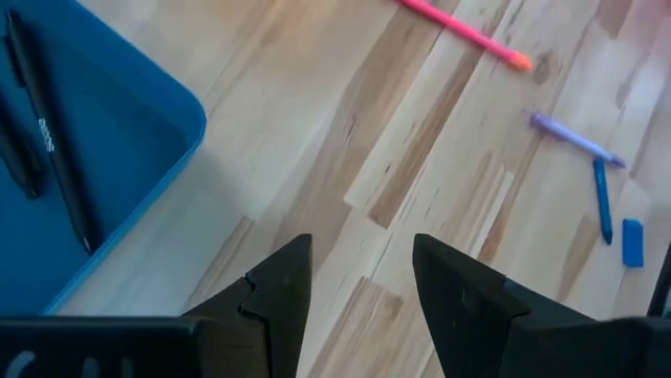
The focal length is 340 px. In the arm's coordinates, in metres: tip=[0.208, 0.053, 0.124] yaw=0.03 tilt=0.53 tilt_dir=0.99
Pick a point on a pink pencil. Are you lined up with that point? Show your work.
Pink pencil: at (518, 59)
Going straight down, the gripper lands at: (288, 234)
Offset right in the picture ≈ 0.211 m
Offset up in the picture ≈ 0.159 m
Picture right, in the arm's axes = (cos(yaw), sin(yaw)) = (cos(0.03), sin(0.03)) = (1.000, 0.030)
Picture up, in the arm's axes = (-sin(yaw), cos(yaw)) = (-0.030, 1.000)
Move = offset right × picture right + offset up × picture up = 0.211 × (1.000, 0.030) + 0.159 × (-0.030, 1.000) = (0.206, 0.165) m
Target = tip + move = (0.208, 0.053) + (0.206, 0.165) = (0.414, 0.218) m
Distance to move = √(0.206² + 0.165²) = 0.264 m
Lined up (within 0.02 m)? 0.264 ≥ 0.02, so no
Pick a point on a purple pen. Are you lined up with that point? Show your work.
Purple pen: at (541, 121)
Going straight down, the gripper lands at: (288, 234)
Offset right in the picture ≈ 0.241 m
Offset up in the picture ≈ 0.104 m
Picture right, in the arm's axes = (cos(yaw), sin(yaw)) = (cos(0.03), sin(0.03)) = (1.000, 0.030)
Picture up, in the arm's axes = (-sin(yaw), cos(yaw)) = (-0.030, 1.000)
Move = offset right × picture right + offset up × picture up = 0.241 × (1.000, 0.030) + 0.104 × (-0.030, 1.000) = (0.238, 0.111) m
Target = tip + move = (0.208, 0.053) + (0.238, 0.111) = (0.446, 0.164) m
Distance to move = √(0.238² + 0.111²) = 0.263 m
Lined up (within 0.02 m)? 0.263 ≥ 0.02, so no
